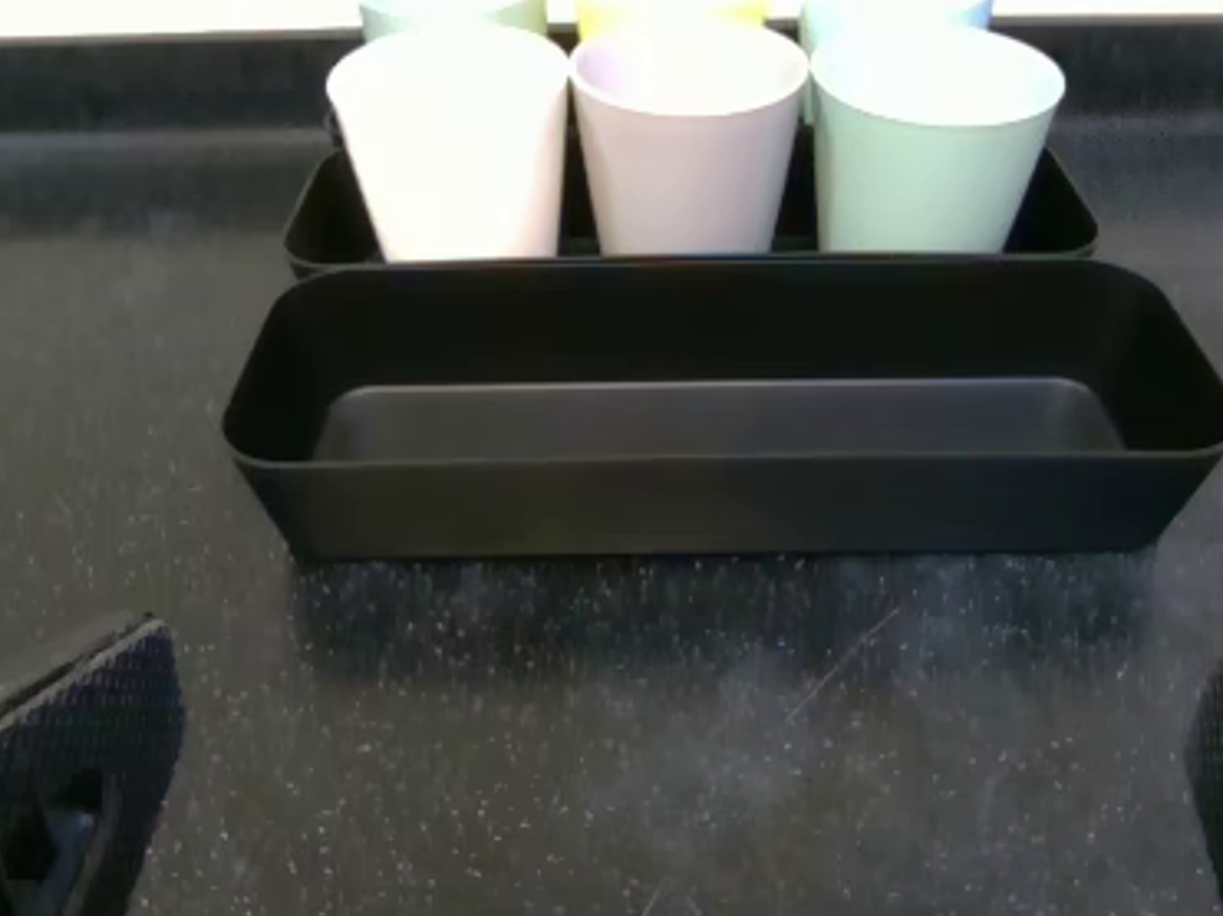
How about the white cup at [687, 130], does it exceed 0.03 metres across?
Yes.

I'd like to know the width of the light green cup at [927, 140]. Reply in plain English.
Around 0.067 metres, I'd say.

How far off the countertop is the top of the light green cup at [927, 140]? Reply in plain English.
It reaches 0.090 metres.

